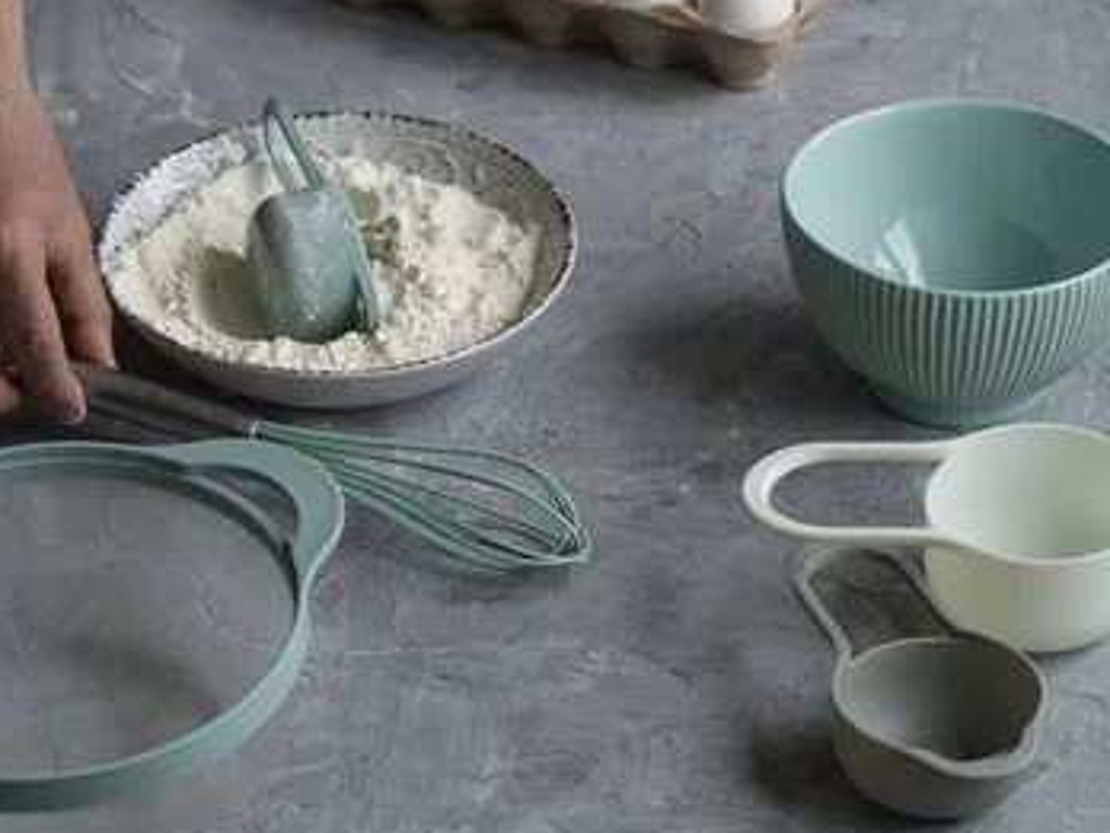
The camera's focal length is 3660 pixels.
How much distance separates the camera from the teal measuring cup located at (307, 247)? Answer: 1.55 m.
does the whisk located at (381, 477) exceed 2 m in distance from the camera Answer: No.
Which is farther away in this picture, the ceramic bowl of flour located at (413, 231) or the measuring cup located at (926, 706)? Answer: The ceramic bowl of flour.
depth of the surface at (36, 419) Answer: 1.54 m.
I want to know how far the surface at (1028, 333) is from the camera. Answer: 1.46 m.
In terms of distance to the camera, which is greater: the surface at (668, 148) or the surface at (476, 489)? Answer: The surface at (668, 148).
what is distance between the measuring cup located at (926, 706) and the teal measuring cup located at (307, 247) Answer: 0.35 m.
